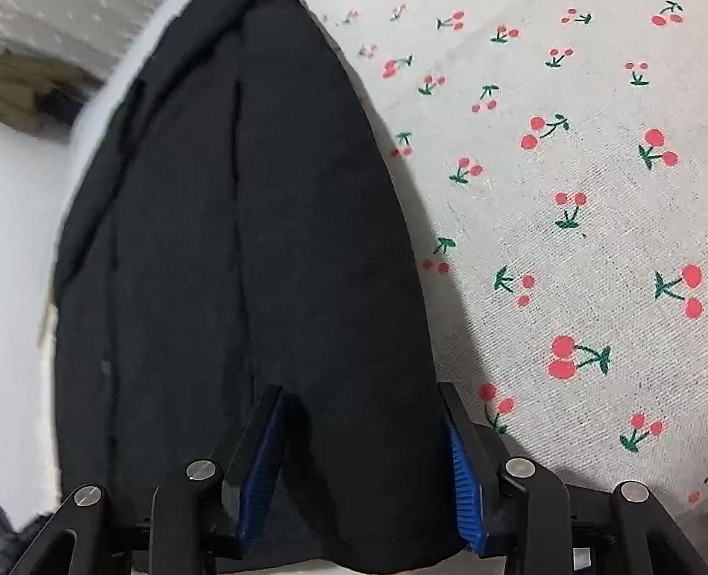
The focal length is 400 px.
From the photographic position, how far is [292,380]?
132 millimetres

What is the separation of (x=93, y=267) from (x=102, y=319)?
0.356 ft

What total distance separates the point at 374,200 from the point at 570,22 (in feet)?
0.362

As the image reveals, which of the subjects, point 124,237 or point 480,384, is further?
point 124,237

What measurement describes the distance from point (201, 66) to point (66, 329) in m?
0.399

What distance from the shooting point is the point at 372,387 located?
113mm

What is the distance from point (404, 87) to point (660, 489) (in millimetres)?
179

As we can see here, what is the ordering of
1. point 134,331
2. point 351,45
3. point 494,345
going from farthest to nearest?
point 134,331, point 351,45, point 494,345

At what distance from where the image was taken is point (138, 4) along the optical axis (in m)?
1.674

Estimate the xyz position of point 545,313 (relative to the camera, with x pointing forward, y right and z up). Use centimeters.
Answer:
(10.5, 5.5, -0.7)

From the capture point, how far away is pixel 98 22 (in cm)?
164.7

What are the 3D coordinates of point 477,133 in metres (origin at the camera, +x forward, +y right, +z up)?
(0.133, 0.045, 0.057)

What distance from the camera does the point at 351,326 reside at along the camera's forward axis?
12.5 centimetres

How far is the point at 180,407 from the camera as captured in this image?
0.209 metres

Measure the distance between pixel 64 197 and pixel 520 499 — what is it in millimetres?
1460

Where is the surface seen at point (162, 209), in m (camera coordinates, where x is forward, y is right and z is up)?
(0.283, -0.152, 0.062)

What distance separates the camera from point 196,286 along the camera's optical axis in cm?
22.3

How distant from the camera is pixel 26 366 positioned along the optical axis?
4.328ft

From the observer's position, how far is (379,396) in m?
0.111

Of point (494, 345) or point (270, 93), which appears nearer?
point (494, 345)

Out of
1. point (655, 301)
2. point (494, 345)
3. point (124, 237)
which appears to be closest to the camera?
point (655, 301)

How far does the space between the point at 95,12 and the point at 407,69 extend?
2660 millimetres

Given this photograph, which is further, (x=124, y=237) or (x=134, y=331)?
(x=124, y=237)
